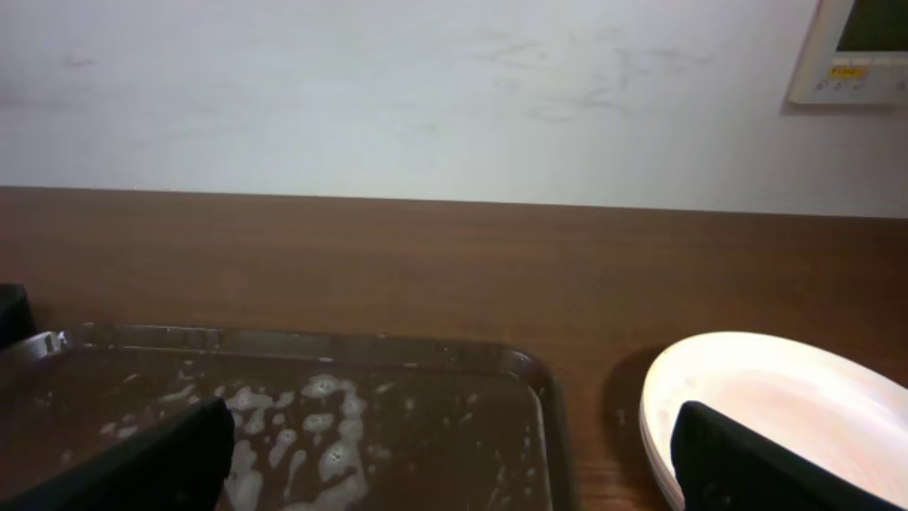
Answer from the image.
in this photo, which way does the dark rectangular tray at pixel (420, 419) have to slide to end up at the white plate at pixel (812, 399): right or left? right
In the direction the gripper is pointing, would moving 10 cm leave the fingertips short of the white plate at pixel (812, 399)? yes
